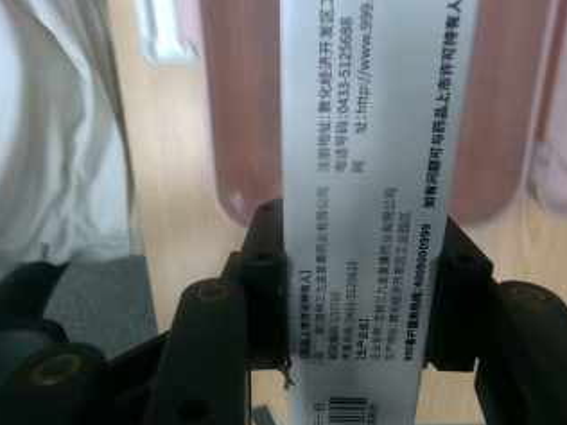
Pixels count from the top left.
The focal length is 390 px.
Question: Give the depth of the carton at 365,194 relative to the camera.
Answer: About 2.8 in.

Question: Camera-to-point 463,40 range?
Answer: About 2.4 in.

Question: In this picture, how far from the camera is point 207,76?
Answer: About 7.0 in.

